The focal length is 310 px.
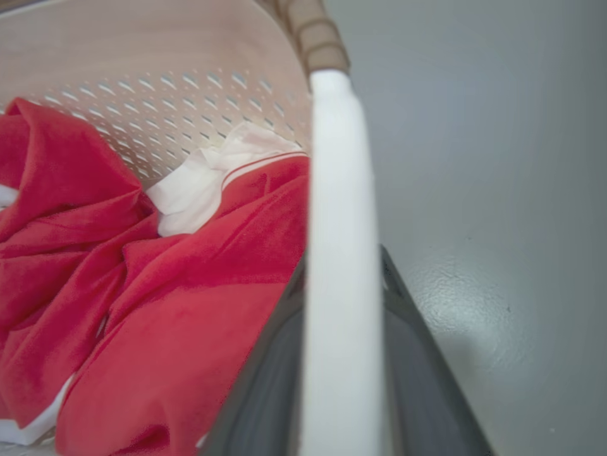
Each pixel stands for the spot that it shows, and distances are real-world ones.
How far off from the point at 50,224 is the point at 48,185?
0.069 ft

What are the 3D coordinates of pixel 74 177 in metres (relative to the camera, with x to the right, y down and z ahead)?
(-0.124, -0.027, 0.177)

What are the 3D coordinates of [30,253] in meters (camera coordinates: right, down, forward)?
(-0.147, 0.013, 0.176)

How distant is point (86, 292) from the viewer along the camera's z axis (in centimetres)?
17.7

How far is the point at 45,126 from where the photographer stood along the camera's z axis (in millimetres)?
164

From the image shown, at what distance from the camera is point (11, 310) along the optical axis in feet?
0.571

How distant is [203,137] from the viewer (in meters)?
0.184

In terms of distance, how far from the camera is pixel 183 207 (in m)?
0.198

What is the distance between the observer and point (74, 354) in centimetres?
17.7

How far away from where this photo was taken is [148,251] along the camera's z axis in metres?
0.181

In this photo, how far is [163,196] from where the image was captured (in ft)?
0.662

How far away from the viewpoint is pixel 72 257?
180 mm

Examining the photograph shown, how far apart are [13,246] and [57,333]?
0.052m

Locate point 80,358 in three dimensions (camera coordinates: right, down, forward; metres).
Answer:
(-0.123, 0.072, 0.179)
